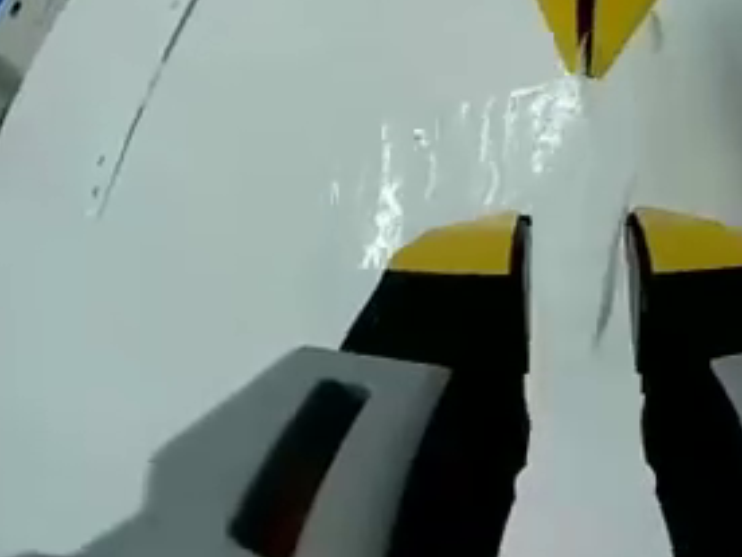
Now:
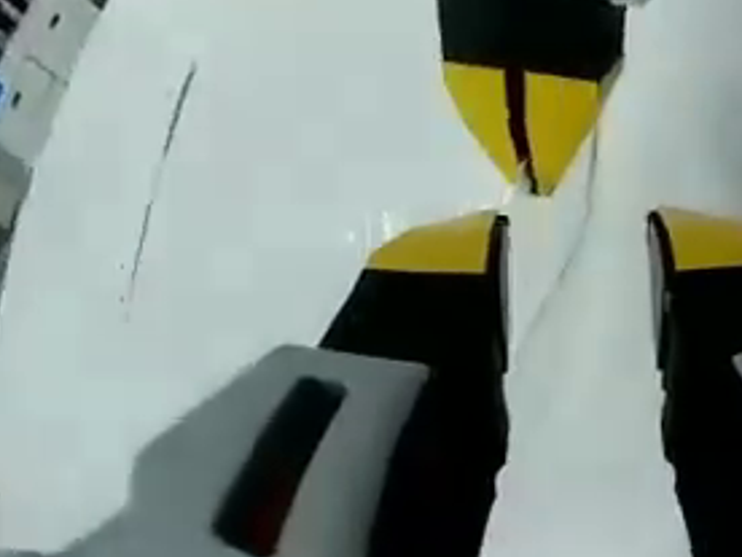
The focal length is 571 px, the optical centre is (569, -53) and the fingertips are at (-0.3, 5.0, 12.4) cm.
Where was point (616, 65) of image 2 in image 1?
out of view
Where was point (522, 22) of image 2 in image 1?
out of view
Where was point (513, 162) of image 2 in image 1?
[573, 42]
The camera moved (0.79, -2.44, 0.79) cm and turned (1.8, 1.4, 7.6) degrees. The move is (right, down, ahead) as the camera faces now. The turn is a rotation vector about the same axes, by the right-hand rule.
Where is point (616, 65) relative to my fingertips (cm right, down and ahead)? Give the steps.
Same point in image 1: out of view, so can't triangulate
Depth: about 15.5 cm
Right of the camera = (x - centre x) * depth / focal length = (616 - 569) * 15.5 / 571 = 1.3 cm
Down from the camera = (y - centre y) * depth / focal length = (65 - (-53)) * 15.5 / 571 = 3.2 cm
From the fingertips = (right, down, depth) - fingertips = (1.3, 3.2, 15.5) - (-0.3, 5.0, 12.4) = (1.6, -1.8, 3.1) cm
Between the fingers? no
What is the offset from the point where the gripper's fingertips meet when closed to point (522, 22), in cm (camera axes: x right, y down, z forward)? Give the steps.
Same point in image 1: out of view, so can't triangulate
Depth: about 15.6 cm
Right of the camera = (x - centre x) * depth / focal length = (522 - 569) * 15.6 / 571 = -1.3 cm
Down from the camera = (y - centre y) * depth / focal length = (22 - (-53)) * 15.6 / 571 = 2.0 cm
From the fingertips = (right, down, depth) - fingertips = (-1.3, 2.0, 15.6) - (-0.3, 5.0, 12.4) = (-1.0, -3.0, 3.2) cm
Between the fingers? no
